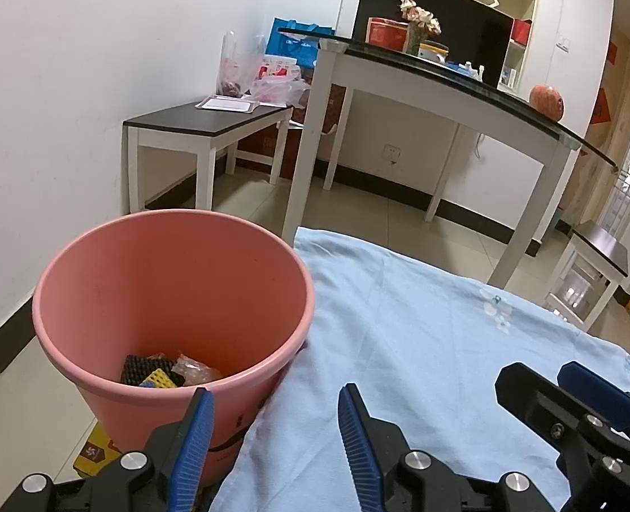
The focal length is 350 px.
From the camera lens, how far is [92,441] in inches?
12.10

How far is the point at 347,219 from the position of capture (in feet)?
5.379

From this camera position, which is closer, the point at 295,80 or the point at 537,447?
the point at 537,447

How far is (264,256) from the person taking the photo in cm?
32.5

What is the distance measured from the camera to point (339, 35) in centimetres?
160.7

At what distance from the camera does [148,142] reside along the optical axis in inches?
35.78

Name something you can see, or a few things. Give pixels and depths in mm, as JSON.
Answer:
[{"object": "pink bucket", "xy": [173, 295], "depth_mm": 357}, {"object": "yellow box", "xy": [94, 450], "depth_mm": 299}, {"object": "light blue floral cloth", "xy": [416, 340], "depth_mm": 302}]

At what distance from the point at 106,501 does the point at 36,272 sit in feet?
2.952

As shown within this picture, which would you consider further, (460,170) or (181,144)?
(460,170)

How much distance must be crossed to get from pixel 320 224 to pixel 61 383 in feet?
3.892

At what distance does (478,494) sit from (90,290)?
1.091ft

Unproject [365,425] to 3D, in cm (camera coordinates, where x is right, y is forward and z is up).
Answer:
(1.5, 9.0, -4.7)

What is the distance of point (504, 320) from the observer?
14.15 inches

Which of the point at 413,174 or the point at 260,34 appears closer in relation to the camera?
the point at 260,34

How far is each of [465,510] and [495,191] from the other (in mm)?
2141

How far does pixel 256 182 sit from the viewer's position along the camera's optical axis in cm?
176.4

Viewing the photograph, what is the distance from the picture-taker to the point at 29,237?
2.042 ft

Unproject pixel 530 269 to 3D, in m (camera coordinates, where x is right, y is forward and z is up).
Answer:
(1.297, 1.800, -0.035)
